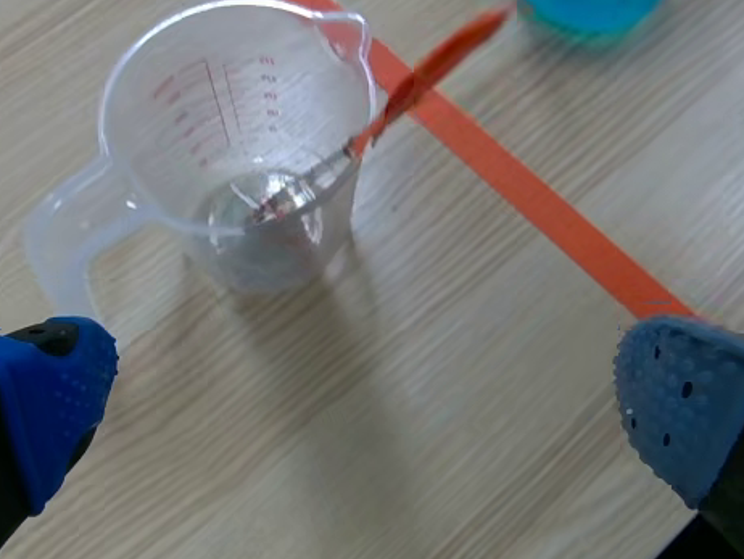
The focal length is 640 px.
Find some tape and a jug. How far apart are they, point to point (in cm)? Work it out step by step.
Tape: at (520, 192), depth ≈ 29.2 cm
Jug: at (239, 144), depth ≈ 28.8 cm
Difference across the image ≈ 13.1 cm
Depth difference = 29.2 - 28.8 = 0.4 cm
Distance = √(difference across the image² + depth difference²) = √(13.1² + 0.4²) = 13.1 cm
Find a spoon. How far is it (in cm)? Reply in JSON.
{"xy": [416, 79], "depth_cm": 31.3}
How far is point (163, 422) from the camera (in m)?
0.261
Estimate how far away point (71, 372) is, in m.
0.100
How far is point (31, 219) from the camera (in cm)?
29.8
